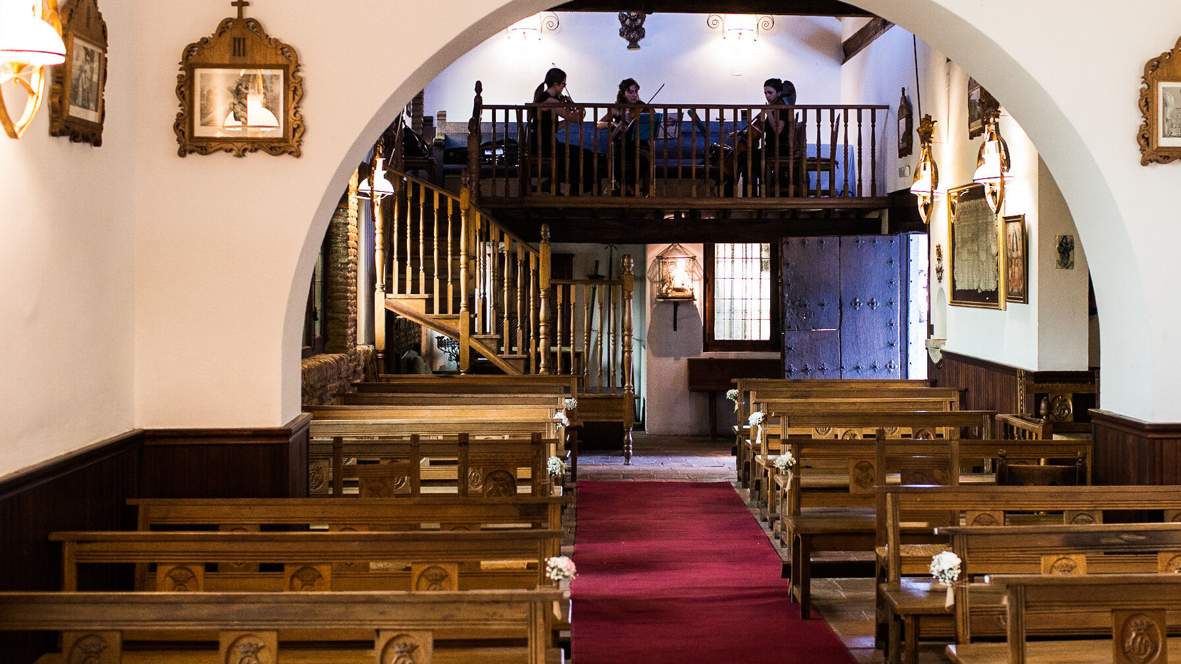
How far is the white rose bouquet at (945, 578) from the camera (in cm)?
408.2
